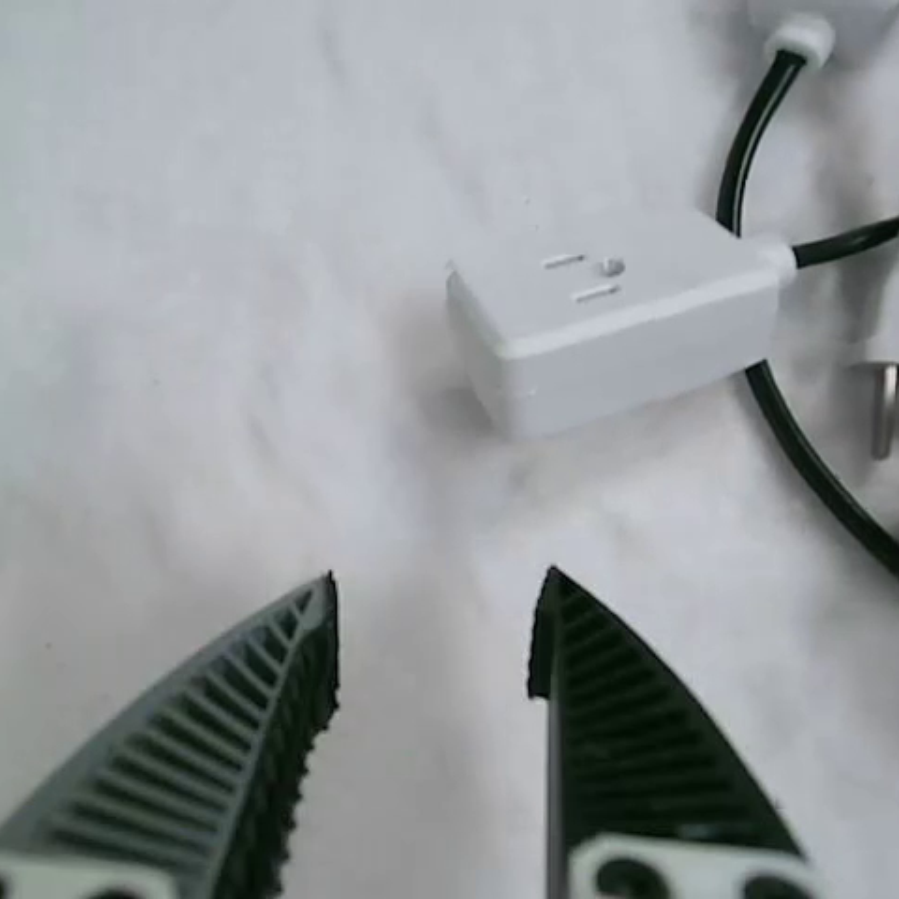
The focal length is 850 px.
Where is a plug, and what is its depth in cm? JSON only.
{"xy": [620, 313], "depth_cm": 11.9}
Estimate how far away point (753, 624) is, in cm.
13.1
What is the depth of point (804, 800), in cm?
12.4
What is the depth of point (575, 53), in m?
0.157
